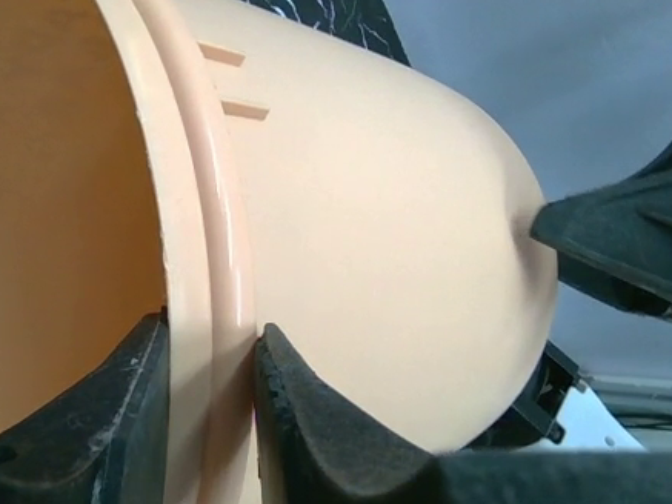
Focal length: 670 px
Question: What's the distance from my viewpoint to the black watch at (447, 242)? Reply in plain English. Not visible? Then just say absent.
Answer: absent

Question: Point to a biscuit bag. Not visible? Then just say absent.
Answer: absent

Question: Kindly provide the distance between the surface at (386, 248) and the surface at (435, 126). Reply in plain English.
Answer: ~6.2 cm

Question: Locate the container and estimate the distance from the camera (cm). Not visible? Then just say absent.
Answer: (351, 188), 18.3 cm

